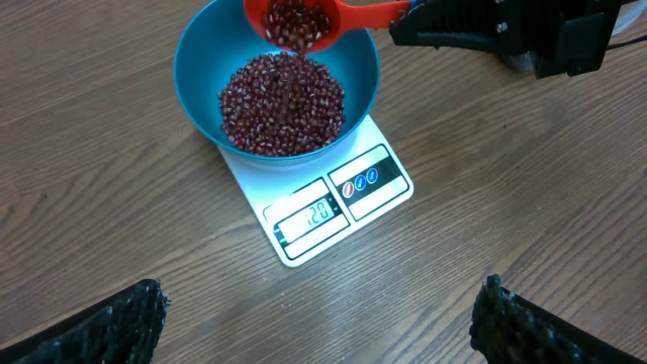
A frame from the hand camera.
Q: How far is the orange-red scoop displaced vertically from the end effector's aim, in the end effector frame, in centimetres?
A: up: 8
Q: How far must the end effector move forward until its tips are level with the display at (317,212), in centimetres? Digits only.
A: 20
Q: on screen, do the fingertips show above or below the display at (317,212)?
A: below
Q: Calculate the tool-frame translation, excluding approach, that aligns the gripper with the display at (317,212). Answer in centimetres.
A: left: 1, then down: 9
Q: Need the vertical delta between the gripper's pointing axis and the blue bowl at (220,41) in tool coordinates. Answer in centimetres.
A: up: 6
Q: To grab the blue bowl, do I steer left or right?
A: left
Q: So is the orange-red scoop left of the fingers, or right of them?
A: right
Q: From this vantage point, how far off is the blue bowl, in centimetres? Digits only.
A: 31
